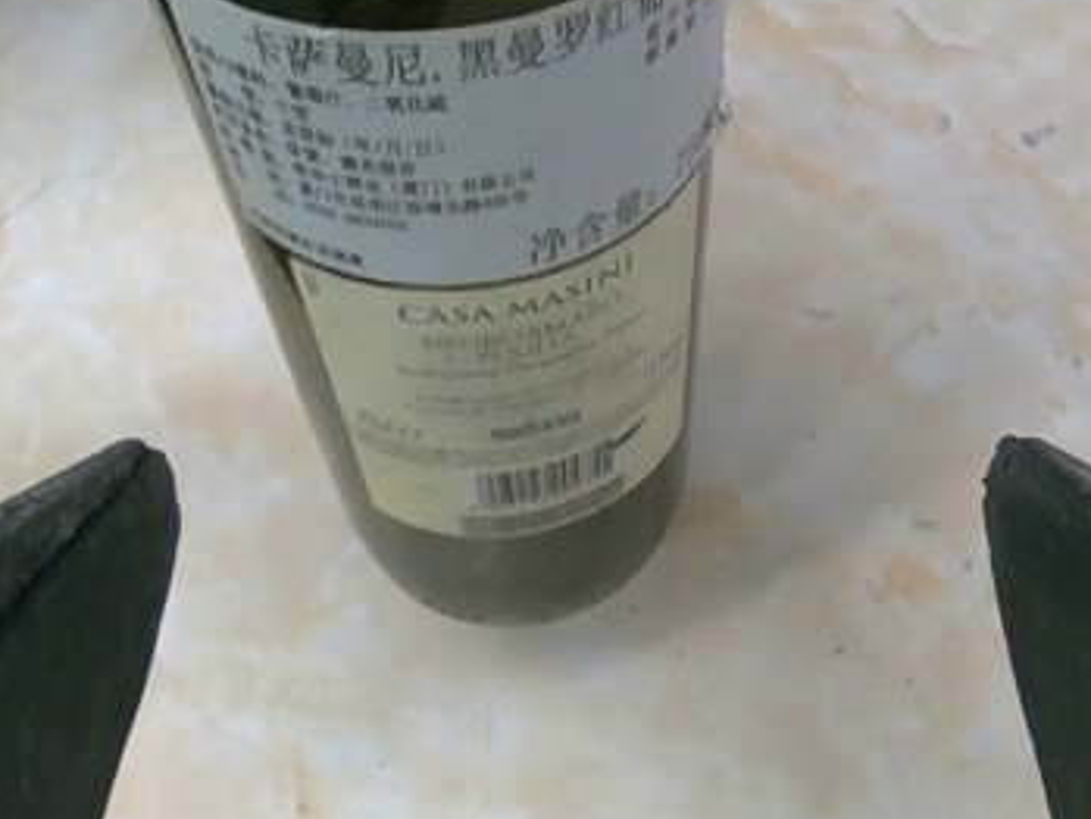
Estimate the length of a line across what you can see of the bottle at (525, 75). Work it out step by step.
Real size ≈ 6.4 cm
Endpoints: (186, 75), (723, 75)
Size in the image = 723 - 186 = 537 px
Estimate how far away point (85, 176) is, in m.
0.392
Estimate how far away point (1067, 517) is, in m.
0.125
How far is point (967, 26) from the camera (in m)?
0.388
